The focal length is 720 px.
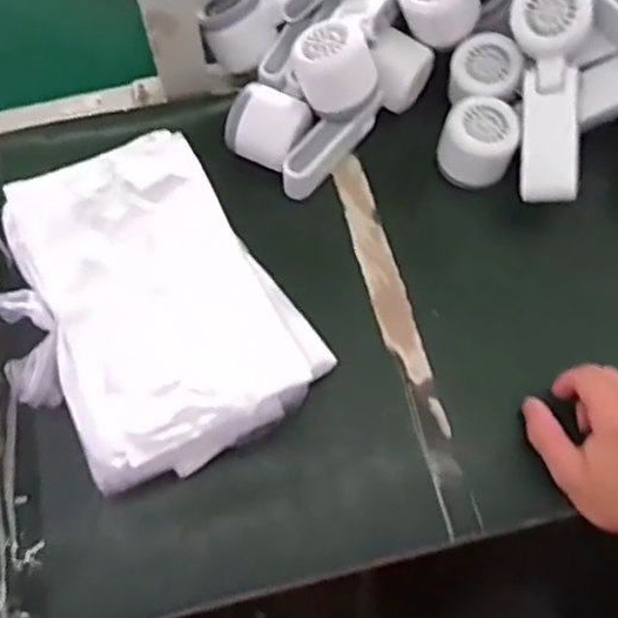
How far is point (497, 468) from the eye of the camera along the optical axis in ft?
1.69

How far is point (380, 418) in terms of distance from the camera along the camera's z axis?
1.717 feet

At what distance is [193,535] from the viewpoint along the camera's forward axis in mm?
521

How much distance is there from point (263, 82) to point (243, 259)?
16.4cm

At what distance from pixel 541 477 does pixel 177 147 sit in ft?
1.19

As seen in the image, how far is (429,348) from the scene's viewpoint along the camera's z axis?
54.8 centimetres

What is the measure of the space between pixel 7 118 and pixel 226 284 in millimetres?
287

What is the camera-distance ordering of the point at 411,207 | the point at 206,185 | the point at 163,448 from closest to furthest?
1. the point at 163,448
2. the point at 206,185
3. the point at 411,207

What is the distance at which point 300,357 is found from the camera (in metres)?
0.49

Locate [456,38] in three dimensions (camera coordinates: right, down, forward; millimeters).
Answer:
(120, -221, 590)

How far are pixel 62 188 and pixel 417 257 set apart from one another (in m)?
0.28

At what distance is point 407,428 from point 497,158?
22.4 centimetres

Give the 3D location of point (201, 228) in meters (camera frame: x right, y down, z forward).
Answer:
(-0.079, -0.059, 0.528)

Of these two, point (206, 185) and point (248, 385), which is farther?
point (206, 185)

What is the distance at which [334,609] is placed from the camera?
1.07m

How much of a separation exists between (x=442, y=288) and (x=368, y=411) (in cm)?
11.9

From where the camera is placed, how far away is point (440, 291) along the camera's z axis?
567mm

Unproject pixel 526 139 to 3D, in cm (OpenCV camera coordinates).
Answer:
(16.9, -13.2, 56.2)

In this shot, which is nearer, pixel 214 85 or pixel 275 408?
pixel 275 408

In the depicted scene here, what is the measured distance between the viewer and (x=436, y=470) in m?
0.51

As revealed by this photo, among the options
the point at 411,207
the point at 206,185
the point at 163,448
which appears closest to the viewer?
the point at 163,448

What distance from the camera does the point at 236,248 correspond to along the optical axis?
0.53 metres
